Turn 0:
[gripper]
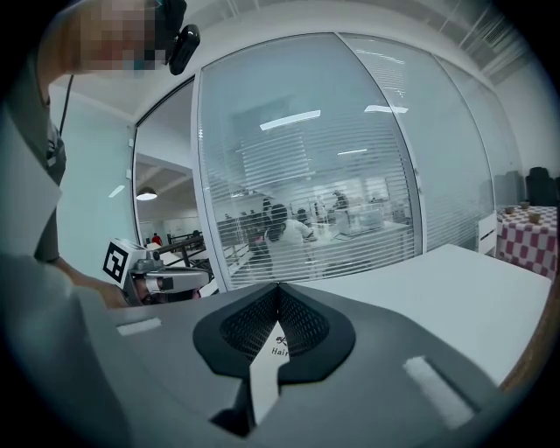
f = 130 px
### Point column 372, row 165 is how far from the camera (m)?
~0.500 m.

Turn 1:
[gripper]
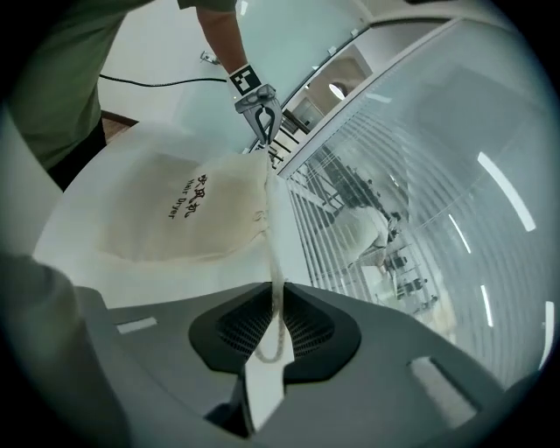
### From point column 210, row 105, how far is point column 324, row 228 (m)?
~1.150 m.

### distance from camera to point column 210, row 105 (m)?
~0.724 m.

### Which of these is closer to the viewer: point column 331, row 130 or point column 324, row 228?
Point column 324, row 228.

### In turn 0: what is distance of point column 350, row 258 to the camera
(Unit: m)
~0.545 m.

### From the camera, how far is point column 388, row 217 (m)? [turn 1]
~0.264 m.

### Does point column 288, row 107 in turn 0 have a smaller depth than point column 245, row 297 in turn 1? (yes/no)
No.

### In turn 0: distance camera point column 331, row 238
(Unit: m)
~0.557 m.

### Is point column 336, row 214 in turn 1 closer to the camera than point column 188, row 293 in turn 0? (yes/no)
No.

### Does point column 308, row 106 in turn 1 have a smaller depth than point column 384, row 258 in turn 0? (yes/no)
No.

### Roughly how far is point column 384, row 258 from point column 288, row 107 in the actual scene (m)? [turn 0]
~0.865 m.

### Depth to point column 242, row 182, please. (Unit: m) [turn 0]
~0.600 m.

